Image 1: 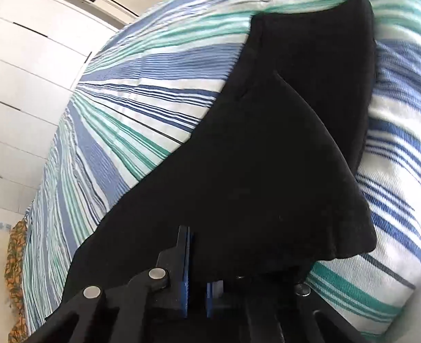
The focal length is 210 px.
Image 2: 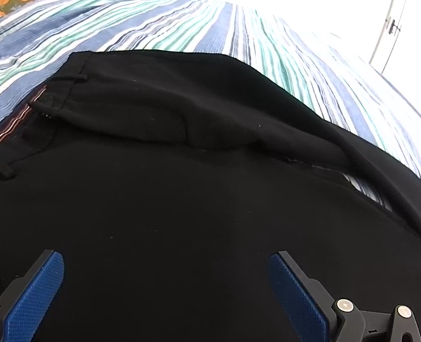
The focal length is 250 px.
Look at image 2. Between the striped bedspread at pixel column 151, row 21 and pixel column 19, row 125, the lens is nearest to pixel column 19, row 125.
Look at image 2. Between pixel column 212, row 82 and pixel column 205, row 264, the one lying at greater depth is pixel column 212, row 82.
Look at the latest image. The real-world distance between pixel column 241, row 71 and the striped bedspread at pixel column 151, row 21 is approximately 13.9 inches.
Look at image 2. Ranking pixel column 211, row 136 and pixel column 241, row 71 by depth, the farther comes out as pixel column 241, row 71.
